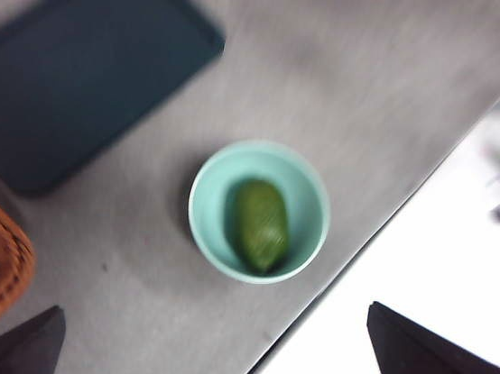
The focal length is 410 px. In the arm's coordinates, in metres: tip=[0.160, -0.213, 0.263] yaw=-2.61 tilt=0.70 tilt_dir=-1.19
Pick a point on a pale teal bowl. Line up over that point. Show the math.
Pale teal bowl: at (245, 159)
Where the gripper would land: (184, 341)
Gap right in the image: about 0.051 m
Gap up in the image: about 0.157 m
Image right, in the arm's axes = (cos(yaw), sin(yaw)) = (cos(-2.61), sin(-2.61)) = (-0.862, -0.507)
Image up, in the arm's axes = (-sin(yaw), cos(yaw)) = (0.507, -0.862)
Move = gap right * image right + gap up * image up = 0.051 * (-0.862, -0.507) + 0.157 * (0.507, -0.862) = (0.036, -0.161) m
Goal = tip + move = (0.160, -0.213) + (0.036, -0.161) = (0.196, -0.374) m
Length of the move = sqrt(0.036^2 + (-0.161)^2) = 0.165 m
Lined up already (within 0.02 m)? 0.165 >= 0.02, so no
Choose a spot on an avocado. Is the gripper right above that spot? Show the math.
Avocado: at (262, 236)
Where the gripper would land: (184, 341)
Gap right in the image: about 0.061 m
Gap up in the image: about 0.082 m
Image right, in the arm's axes = (cos(yaw), sin(yaw)) = (cos(-2.61), sin(-2.61)) = (-0.862, -0.507)
Image up, in the arm's axes = (-sin(yaw), cos(yaw)) = (0.507, -0.862)
Move = gap right * image right + gap up * image up = 0.061 * (-0.862, -0.507) + 0.082 * (0.507, -0.862) = (-0.011, -0.102) m
Goal = tip + move = (0.160, -0.213) + (-0.011, -0.102) = (0.149, -0.315) m
Length of the move = sqrt((-0.011)^2 + (-0.102)^2) = 0.103 m
Lined up (within 0.02 m)? 0.103 >= 0.02, so no
